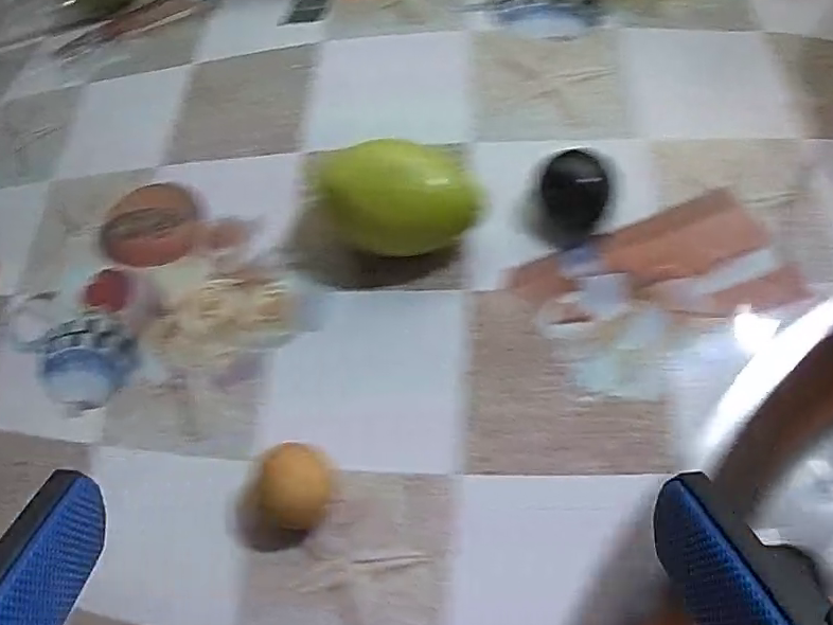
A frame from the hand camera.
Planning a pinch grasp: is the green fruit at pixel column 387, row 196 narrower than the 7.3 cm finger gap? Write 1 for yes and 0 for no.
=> 1
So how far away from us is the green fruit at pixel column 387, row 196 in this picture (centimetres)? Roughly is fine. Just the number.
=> 20
